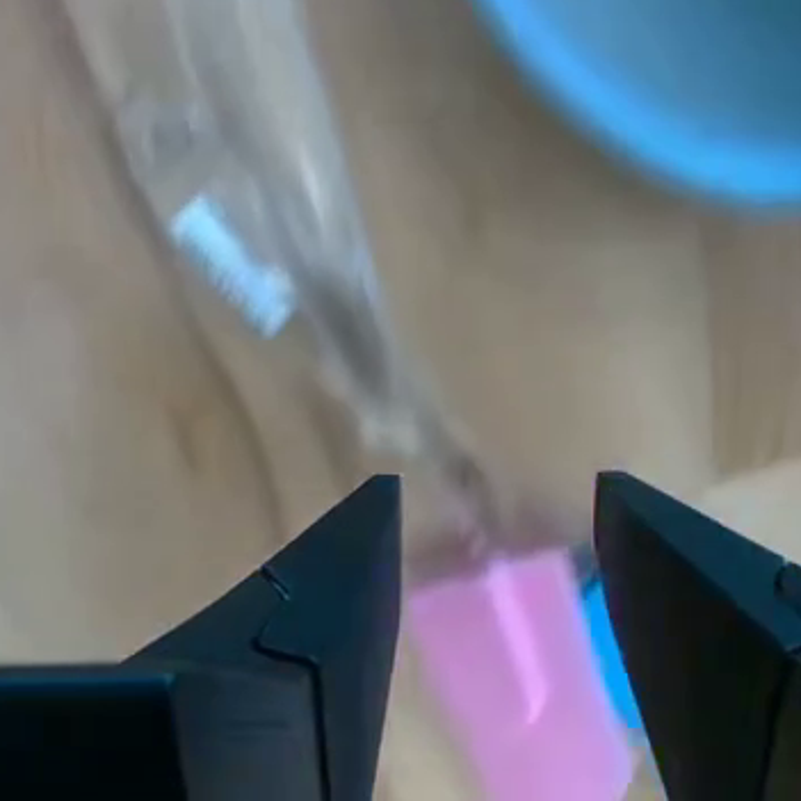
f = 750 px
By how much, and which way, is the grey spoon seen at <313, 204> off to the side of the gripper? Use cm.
3.3 left

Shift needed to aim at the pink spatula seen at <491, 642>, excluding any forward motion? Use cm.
0.2 left, then 3.6 down

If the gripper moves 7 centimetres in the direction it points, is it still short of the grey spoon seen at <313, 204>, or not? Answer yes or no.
No.

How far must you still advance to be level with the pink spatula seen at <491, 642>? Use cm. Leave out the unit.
1.5

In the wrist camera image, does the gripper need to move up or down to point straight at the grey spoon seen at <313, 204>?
up

